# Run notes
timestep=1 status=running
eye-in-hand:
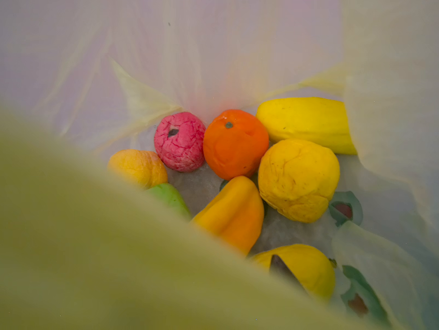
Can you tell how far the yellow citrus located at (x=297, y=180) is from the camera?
Somewhere near 155 millimetres.
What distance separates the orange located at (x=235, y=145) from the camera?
190 millimetres or so.
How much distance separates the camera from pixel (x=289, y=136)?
199 millimetres from the camera.
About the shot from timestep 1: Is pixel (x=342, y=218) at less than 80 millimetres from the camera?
No
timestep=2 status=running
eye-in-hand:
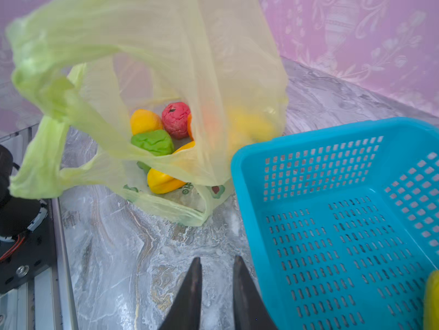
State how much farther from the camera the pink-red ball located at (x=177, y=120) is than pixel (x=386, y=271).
About 135 millimetres.
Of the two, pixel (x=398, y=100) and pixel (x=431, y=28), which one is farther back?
I'd go with pixel (x=398, y=100).
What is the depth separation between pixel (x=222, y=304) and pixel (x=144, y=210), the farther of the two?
77 millimetres.
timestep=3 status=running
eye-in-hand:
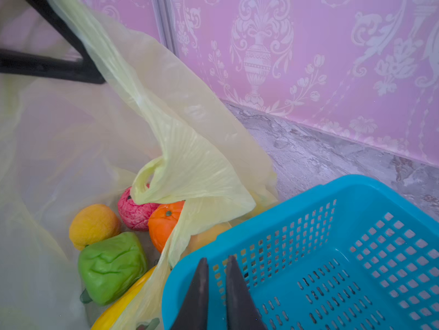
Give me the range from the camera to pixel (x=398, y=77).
About 348 millimetres from the camera.
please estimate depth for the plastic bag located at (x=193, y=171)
Somewhere near 132 millimetres.
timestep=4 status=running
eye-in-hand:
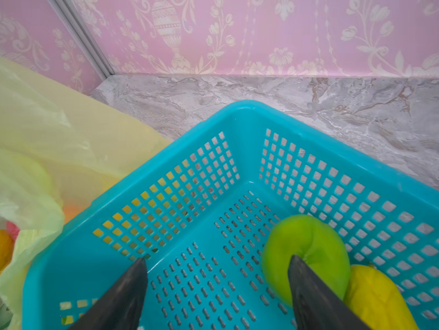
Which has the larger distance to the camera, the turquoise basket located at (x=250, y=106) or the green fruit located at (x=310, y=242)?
It would be the turquoise basket.
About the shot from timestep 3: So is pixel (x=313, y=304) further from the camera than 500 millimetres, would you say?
No
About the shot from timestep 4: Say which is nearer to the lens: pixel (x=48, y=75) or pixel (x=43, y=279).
pixel (x=43, y=279)
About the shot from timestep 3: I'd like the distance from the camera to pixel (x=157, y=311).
Pixel (x=157, y=311) sits about 180 millimetres away.
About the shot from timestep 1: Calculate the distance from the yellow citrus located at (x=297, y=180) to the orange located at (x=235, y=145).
approx 67 millimetres
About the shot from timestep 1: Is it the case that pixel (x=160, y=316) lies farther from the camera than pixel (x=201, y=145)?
No
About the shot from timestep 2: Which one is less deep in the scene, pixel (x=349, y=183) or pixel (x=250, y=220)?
The closer one is pixel (x=250, y=220).
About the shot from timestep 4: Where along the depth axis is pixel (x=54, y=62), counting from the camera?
The camera is 528 millimetres from pixel (x=54, y=62).
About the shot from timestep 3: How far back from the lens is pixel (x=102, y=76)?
It's about 117 millimetres away.
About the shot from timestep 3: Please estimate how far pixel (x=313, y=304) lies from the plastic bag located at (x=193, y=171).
About 230 millimetres apart.
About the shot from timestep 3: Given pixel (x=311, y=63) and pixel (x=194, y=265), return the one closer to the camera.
Pixel (x=194, y=265), by the look of it.
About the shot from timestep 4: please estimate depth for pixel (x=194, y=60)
Depth: 501 millimetres.
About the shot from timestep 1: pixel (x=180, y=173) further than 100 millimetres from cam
Yes
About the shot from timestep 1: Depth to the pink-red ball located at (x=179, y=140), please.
It's roughly 209 millimetres from the lens.
